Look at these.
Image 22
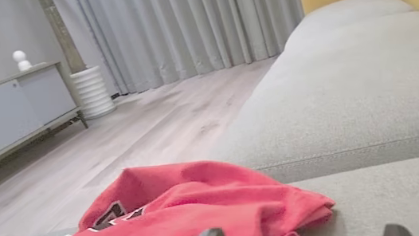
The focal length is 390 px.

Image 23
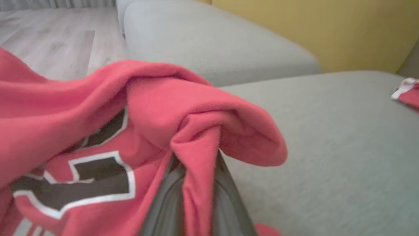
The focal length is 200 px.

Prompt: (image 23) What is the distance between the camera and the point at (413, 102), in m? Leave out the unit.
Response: 0.34

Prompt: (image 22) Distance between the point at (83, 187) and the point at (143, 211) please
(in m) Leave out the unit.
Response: 1.68

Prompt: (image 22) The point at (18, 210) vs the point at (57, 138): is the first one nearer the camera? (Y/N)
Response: Y.

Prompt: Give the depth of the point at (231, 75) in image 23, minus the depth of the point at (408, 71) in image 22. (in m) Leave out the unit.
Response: -0.11

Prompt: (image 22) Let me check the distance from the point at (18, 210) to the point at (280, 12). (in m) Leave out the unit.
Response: 2.57

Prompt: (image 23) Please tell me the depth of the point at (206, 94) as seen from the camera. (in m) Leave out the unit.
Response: 0.09

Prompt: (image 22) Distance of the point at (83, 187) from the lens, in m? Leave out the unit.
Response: 1.89

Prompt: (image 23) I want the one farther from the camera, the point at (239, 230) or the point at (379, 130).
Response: point at (379, 130)

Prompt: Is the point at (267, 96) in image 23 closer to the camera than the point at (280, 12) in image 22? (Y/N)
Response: Y.

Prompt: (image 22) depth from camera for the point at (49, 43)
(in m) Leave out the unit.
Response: 3.61

